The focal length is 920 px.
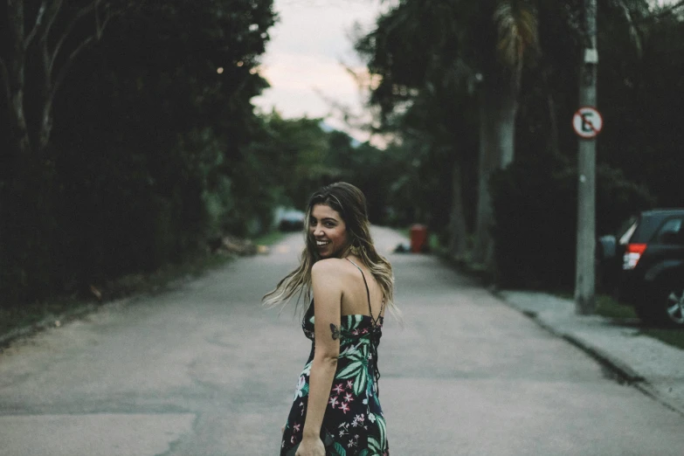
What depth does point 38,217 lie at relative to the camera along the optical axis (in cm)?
1370

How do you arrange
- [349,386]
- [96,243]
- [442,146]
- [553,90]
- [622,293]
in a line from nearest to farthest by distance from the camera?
[349,386] < [622,293] < [96,243] < [553,90] < [442,146]

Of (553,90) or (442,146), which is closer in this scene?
(553,90)

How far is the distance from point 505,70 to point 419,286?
579 centimetres

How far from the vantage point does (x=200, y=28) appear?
53.8ft

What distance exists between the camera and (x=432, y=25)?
797 inches

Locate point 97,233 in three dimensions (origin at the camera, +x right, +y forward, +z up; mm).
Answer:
(-4269, 16016, -99)

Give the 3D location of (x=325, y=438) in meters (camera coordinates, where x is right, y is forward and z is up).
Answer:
(-0.06, 3.21, -0.74)

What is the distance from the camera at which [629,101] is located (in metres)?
24.9

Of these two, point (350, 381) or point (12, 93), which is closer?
point (350, 381)

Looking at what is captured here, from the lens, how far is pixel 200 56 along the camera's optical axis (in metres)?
17.3

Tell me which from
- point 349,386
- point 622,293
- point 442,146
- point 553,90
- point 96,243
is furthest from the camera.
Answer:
point 442,146

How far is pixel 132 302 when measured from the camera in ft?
54.4

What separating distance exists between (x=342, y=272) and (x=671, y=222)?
10618 millimetres

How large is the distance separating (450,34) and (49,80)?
31.6 feet

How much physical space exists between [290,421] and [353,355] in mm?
324

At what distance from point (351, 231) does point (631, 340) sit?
30.1 feet

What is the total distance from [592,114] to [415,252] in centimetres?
2549

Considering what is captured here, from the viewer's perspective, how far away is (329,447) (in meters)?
3.21

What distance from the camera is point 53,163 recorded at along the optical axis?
47.5ft

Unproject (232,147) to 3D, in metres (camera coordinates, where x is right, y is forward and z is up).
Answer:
(-2.41, 20.27, 1.78)

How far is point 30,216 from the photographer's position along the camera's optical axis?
13.4 m
